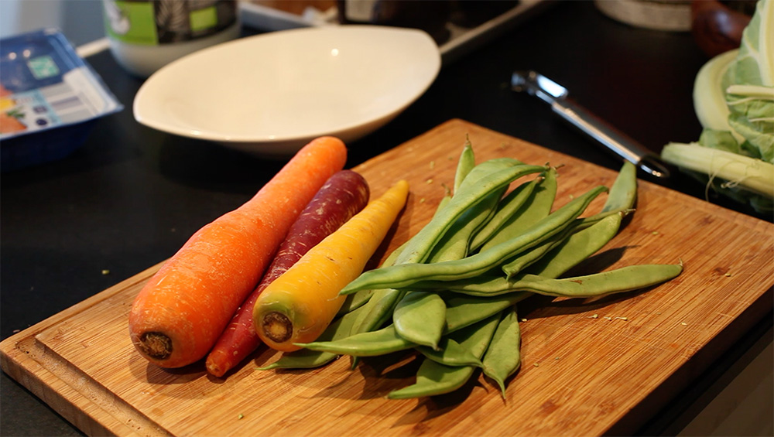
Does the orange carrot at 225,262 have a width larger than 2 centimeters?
yes
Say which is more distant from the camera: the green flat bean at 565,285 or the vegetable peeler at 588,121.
the vegetable peeler
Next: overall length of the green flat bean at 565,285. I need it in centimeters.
15.0 centimeters
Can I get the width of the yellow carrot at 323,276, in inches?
1.2 inches
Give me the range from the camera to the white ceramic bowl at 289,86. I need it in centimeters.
92.8 centimeters
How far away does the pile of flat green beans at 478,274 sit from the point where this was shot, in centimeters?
59.3 centimeters
